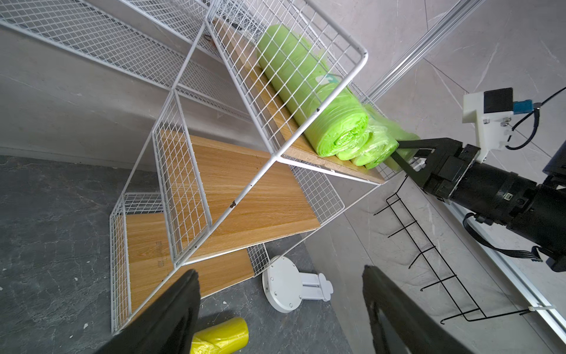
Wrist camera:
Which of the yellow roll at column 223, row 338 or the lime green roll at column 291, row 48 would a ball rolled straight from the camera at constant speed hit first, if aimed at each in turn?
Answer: the lime green roll
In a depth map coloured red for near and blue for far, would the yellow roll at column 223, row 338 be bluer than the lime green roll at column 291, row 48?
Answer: yes
